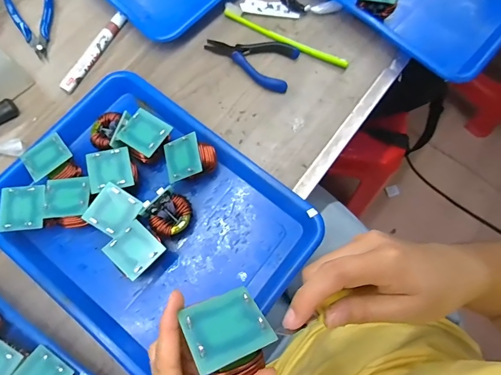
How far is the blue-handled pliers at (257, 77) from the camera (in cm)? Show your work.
Edges: (204, 46), (299, 53)
Physical size across the view ≈ 12.8 cm
Apparent size = sqrt((299 - 204)^2 + (53 - 46)^2) = 95 px
Focal length ≈ 340 px
Distance = focal length * physical size / apparent size = 340 * 12.8 / 95 = 45.8 cm
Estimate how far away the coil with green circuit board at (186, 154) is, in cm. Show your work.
Edges: (166, 165), (213, 148)
Physical size across the view ≈ 5.8 cm
Apparent size = sqrt((213 - 166)^2 + (165 - 148)^2) = 50 px
Distance = focal length * physical size / apparent size = 340 * 5.8 / 50 = 39.4 cm
